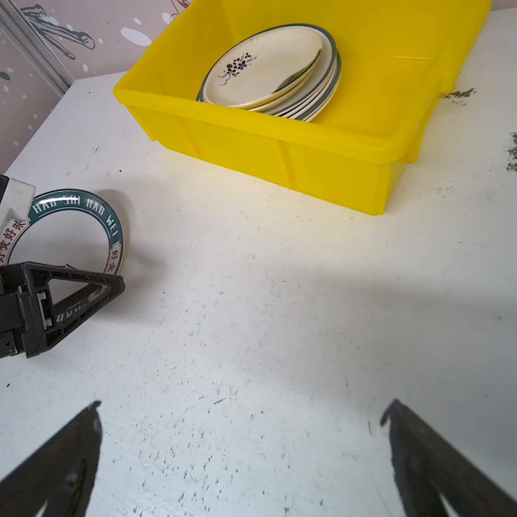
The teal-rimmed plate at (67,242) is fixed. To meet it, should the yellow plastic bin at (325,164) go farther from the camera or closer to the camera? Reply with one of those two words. Farther
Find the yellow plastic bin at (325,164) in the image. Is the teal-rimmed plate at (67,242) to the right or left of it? Left
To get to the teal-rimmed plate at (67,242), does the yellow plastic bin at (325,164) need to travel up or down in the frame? Down
